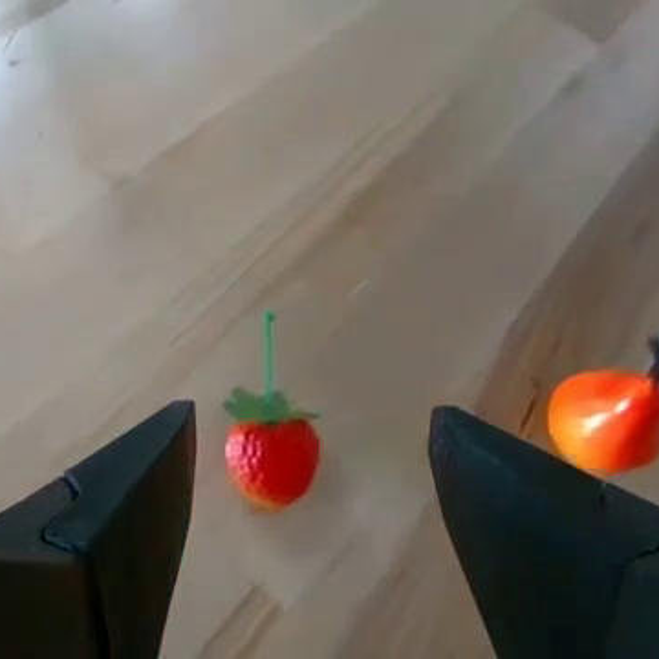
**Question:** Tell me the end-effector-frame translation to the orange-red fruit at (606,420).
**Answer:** 0.089 meters right / 0.025 meters down / 0.053 meters forward

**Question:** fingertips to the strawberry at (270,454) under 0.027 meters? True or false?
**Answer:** false

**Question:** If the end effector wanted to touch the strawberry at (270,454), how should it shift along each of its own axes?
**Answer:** 0.007 meters left / 0.029 meters down / 0.041 meters forward

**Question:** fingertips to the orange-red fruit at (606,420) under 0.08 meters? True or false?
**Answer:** false

